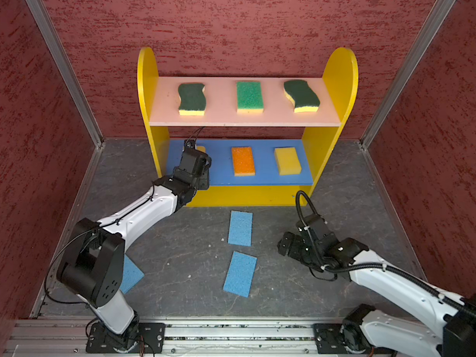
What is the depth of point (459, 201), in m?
0.790
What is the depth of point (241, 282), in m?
0.842
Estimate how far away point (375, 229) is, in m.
0.974
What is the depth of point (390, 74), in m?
1.022
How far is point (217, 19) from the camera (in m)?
0.862
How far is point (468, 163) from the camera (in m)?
0.764
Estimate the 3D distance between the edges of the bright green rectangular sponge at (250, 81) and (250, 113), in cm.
11.1
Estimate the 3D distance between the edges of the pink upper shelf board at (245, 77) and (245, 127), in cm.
16.5
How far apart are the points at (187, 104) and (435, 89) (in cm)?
77.7
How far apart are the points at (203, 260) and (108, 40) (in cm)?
78.8
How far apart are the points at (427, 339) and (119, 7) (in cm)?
109.0
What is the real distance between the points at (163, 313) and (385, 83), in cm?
109.8
